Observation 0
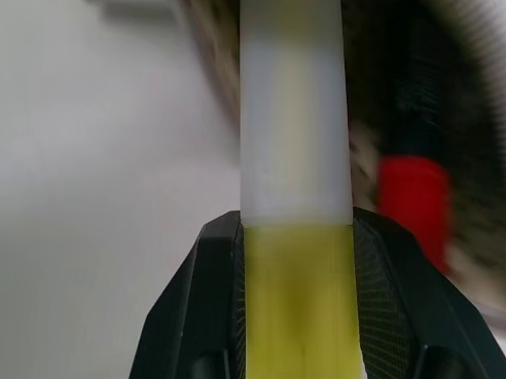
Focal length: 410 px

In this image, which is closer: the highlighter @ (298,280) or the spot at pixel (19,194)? highlighter @ (298,280)
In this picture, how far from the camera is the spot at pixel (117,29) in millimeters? 147
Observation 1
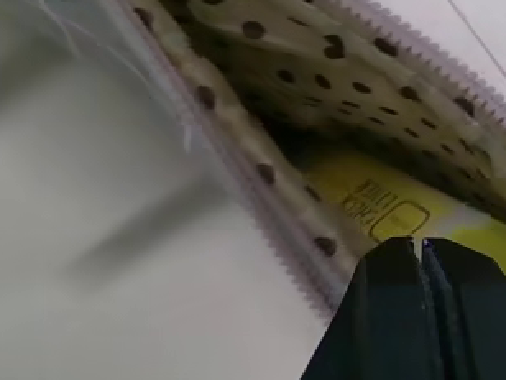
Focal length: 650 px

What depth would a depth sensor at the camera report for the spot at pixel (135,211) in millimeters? 197
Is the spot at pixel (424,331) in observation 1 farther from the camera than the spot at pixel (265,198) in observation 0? no
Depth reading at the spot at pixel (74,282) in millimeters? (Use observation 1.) 185
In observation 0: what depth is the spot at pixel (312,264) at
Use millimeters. 86
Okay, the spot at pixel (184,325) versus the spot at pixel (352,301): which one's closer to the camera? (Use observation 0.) spot at pixel (184,325)
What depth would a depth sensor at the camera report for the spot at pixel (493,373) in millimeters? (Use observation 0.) 56
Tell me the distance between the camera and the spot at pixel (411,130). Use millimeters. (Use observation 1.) 145
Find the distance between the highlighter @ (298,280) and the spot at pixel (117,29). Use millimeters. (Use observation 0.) 115
